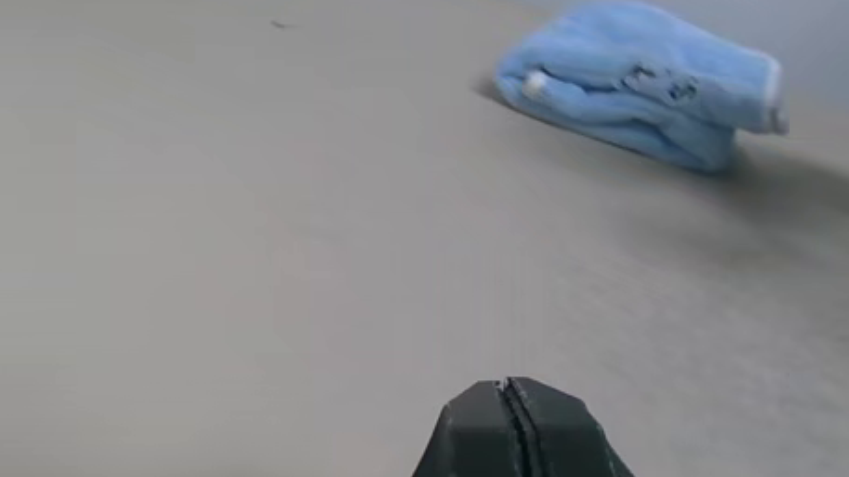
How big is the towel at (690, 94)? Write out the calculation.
Real span ≈ 15.9 cm
Opposite edges: (527, 39), (786, 126)
Apparent span = √((786 - 527)² + (126 - 39)²) = 273 px
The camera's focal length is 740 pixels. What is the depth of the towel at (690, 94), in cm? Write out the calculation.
Depth = focal length × real span / apparent span = 740 × 15.9 / 273 = 43.1 cm
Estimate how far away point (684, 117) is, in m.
0.417
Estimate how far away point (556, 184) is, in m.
0.374
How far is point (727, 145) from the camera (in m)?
0.424
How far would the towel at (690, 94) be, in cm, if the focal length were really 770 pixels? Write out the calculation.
Depth = focal length × real span / apparent span = 770 × 15.9 / 273 = 44.8 cm
